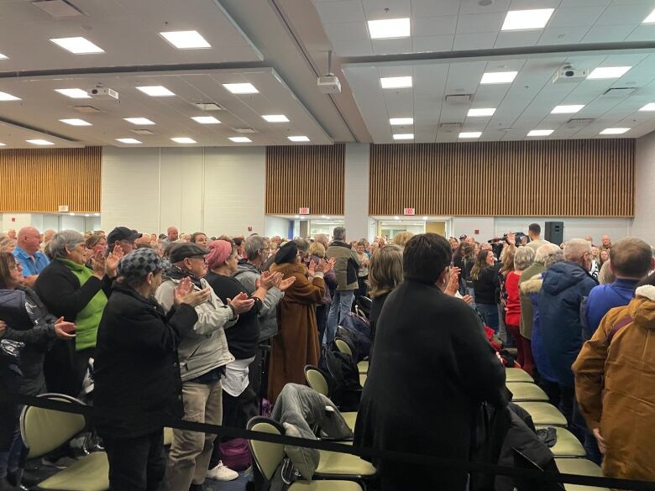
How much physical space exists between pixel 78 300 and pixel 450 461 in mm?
2908

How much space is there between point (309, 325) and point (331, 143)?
11509 millimetres

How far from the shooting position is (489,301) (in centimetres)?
662

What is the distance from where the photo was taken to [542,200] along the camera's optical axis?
14547 mm

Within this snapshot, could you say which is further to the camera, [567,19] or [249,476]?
[567,19]

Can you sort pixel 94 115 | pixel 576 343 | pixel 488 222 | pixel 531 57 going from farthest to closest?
pixel 488 222
pixel 94 115
pixel 531 57
pixel 576 343

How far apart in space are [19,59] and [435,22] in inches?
285

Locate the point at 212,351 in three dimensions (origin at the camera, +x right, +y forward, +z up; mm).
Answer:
(-700, 2840, -641)

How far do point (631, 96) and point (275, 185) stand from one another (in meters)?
10.4

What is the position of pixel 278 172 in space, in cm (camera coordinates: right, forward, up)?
(-168, 1605, 250)

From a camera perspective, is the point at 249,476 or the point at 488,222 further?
the point at 488,222

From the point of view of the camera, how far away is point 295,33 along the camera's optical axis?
8.09 metres

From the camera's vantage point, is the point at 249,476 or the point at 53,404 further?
the point at 249,476

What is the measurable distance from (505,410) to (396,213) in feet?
45.3

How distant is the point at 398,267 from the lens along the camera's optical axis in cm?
322

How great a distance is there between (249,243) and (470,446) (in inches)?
118

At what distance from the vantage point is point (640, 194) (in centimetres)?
1369

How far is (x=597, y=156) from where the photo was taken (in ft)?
46.4

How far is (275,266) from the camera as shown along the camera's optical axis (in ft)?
13.8

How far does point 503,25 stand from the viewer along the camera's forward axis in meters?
6.58

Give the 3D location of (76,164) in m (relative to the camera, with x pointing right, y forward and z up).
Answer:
(-9.10, 17.00, 2.93)

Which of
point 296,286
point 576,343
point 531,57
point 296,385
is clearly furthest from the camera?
point 531,57

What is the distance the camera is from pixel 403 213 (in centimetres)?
1543
